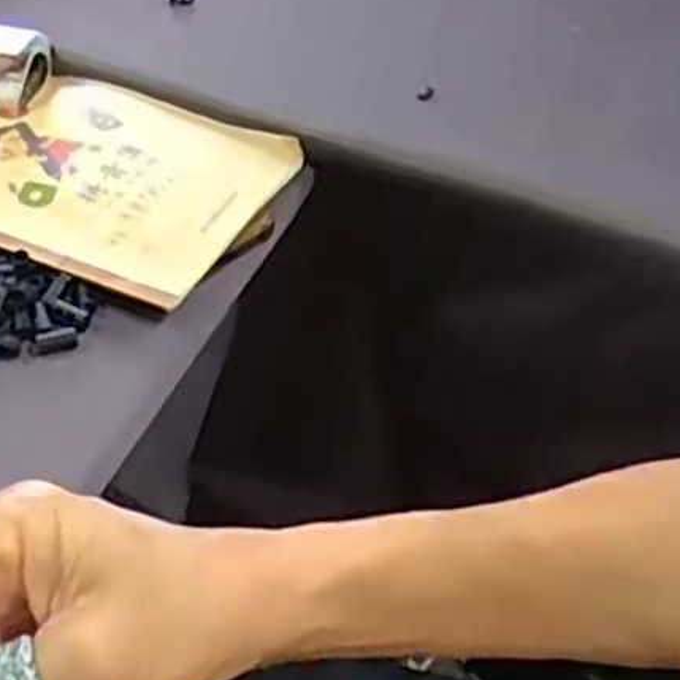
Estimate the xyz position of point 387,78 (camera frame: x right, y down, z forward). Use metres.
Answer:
(0.053, -0.289, 1.096)

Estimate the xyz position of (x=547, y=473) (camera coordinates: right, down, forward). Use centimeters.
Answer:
(14.3, 9.1, 71.4)

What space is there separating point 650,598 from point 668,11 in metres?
0.69

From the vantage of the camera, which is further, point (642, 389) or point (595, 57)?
point (595, 57)

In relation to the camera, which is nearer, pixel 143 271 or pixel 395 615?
pixel 395 615

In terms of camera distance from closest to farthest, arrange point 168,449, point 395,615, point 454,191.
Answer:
point 395,615, point 454,191, point 168,449

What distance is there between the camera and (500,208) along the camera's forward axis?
0.53 metres

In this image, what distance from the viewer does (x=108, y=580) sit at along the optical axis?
10.39 inches

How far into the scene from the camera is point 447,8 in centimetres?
100.7

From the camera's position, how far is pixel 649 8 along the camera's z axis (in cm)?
90.3

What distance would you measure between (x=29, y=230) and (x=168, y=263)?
2.84 inches

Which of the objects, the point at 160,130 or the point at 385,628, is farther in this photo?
the point at 160,130

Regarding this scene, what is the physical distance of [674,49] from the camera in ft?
3.12

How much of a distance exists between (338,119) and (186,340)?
2.442ft

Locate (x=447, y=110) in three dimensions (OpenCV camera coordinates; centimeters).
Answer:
(12.1, -25.9, 112.4)

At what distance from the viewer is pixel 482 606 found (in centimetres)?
33.1

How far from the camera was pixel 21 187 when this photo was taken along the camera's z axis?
0.51 m

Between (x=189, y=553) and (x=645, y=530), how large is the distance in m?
0.16

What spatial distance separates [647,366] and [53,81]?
1.268 ft

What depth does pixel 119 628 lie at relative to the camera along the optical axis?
0.854 ft

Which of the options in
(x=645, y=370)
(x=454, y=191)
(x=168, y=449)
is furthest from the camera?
(x=168, y=449)

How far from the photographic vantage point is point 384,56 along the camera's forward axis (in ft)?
3.52

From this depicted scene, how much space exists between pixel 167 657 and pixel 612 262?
0.35m
